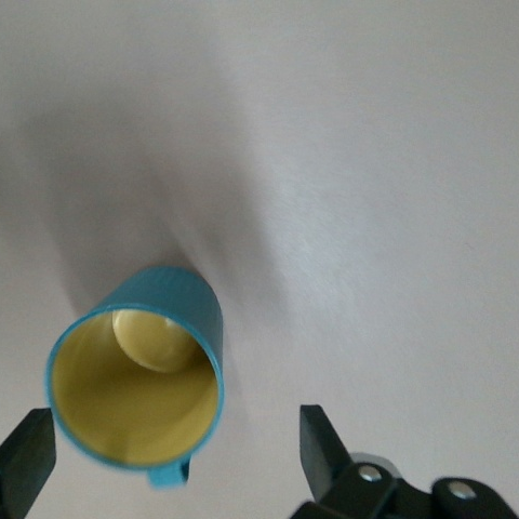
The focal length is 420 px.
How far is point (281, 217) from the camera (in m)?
0.26
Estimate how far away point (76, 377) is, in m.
0.21
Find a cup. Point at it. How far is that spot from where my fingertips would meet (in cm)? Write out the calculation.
Where the fingertips would meet: at (177, 413), depth ≈ 16.4 cm
Cup: at (135, 383), depth ≈ 24.9 cm
Forward = object depth − fingertip depth = 24.9 − 16.4 = 8.5 cm
Right of the fingertips ≈ -3.0 cm
Down from the fingertips ≈ 1.3 cm
Distance = √(forward² + right² + down²) = √(8.5² + (-3.0)² + 1.3²) = 9.1 cm
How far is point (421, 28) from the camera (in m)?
0.23
